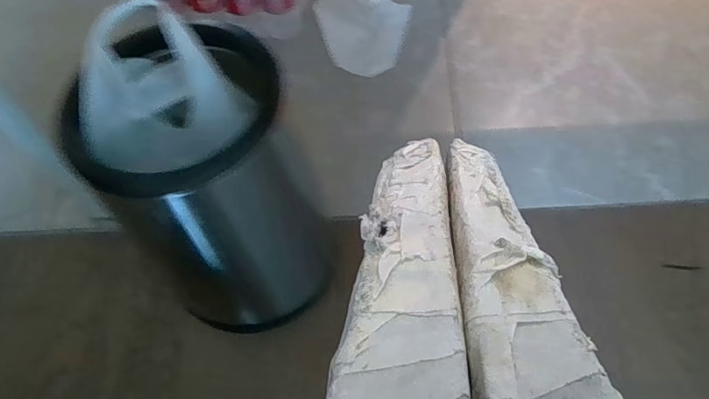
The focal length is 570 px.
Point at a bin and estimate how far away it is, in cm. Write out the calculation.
Location: (222, 214)
Endpoints: (121, 223), (295, 149)
Size in pixels = sqrt((295 - 121)^2 + (223 - 149)^2) = 189 px
Physical size: about 17.7 cm
Depth = focal length * physical size / size in pixels = 570 * 17.7 / 189 = 53.4 cm
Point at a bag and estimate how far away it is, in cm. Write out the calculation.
Location: (167, 111)
Endpoints: (87, 146), (202, 46)
Size in pixels = sqrt((202 - 87)^2 + (146 - 46)^2) = 152 px
Physical size: about 13.9 cm
Depth = focal length * physical size / size in pixels = 570 * 13.9 / 152 = 52.1 cm
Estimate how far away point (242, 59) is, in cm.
56.5
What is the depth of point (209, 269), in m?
0.602
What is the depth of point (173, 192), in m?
0.472
